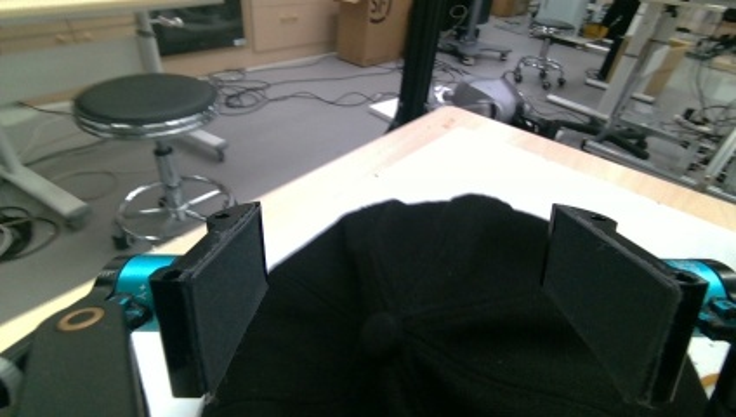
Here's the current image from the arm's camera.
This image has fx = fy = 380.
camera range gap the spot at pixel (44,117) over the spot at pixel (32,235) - 57 centimeters
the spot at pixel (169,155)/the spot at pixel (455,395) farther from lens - The spot at pixel (169,155)
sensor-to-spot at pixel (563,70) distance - 301 centimeters
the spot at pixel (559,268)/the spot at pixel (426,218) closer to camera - The spot at pixel (559,268)
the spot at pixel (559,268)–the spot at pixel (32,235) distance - 144 centimeters
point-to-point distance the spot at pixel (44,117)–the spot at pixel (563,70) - 339 centimeters
